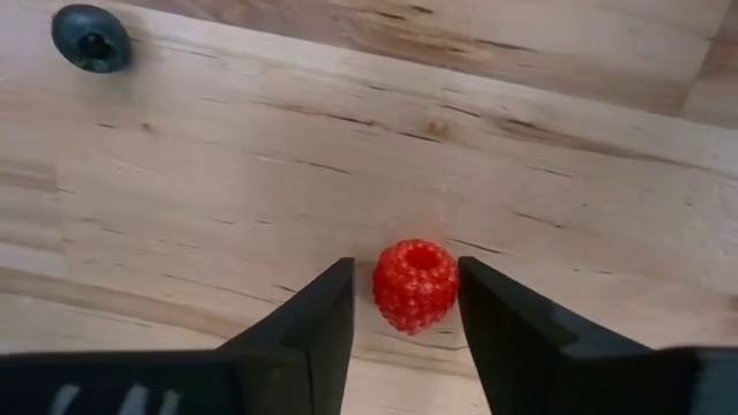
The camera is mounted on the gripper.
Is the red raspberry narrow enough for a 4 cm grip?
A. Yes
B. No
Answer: A.
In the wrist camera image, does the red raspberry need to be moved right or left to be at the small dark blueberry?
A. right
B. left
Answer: B.
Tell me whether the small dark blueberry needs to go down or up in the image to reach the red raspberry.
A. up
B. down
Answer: B.
